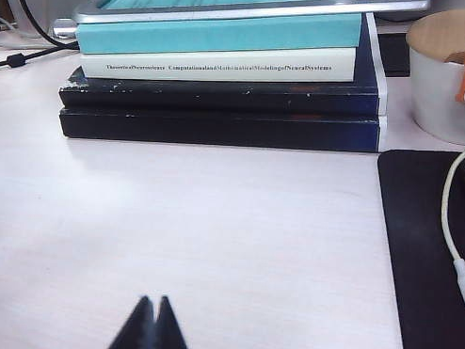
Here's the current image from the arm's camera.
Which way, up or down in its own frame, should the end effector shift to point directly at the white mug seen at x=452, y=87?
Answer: It's down in the gripper's frame.
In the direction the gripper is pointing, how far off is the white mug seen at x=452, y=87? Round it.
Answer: About 23 cm along the axis.
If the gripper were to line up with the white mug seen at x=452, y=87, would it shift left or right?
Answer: Looks like right.
